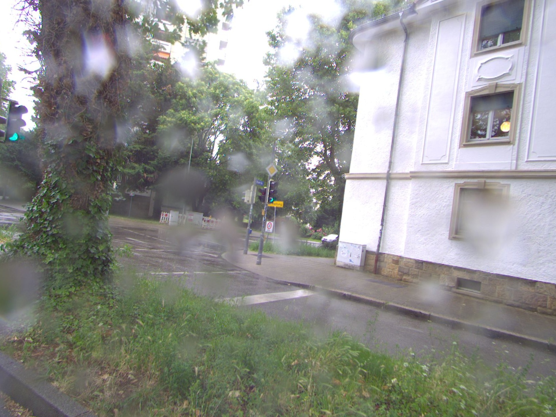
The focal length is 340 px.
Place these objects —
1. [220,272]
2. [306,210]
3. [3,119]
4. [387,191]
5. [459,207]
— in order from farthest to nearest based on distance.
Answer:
1. [306,210]
2. [387,191]
3. [459,207]
4. [220,272]
5. [3,119]

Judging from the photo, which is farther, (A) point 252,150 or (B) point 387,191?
(A) point 252,150

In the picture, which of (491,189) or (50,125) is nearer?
(491,189)

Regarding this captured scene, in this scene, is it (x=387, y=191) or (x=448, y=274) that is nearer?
(x=448, y=274)

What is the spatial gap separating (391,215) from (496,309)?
16.0 ft

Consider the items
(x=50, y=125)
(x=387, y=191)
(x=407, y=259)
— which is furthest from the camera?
(x=50, y=125)

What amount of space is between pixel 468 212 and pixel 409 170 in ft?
8.15

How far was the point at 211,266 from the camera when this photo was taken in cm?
1110

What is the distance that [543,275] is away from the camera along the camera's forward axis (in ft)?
32.4

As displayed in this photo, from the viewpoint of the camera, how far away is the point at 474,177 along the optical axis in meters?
11.4

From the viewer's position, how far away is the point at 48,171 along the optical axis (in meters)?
37.0

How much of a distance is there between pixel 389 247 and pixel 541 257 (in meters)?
4.66

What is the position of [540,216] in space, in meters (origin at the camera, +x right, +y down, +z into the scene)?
(7.48, 0.22, 10.13)

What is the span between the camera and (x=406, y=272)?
12.5 metres

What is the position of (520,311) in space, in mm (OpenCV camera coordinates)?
(6804, 2779, 9854)

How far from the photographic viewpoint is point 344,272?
1330cm

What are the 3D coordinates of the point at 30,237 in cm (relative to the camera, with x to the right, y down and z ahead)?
(-790, 89, 1059)

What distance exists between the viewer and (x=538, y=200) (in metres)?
10.2

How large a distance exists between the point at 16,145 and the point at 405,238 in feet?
39.2

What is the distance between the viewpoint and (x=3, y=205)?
6.74m

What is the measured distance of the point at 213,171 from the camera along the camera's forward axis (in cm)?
3525

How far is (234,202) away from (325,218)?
23.8 meters

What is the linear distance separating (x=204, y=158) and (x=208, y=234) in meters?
7.43
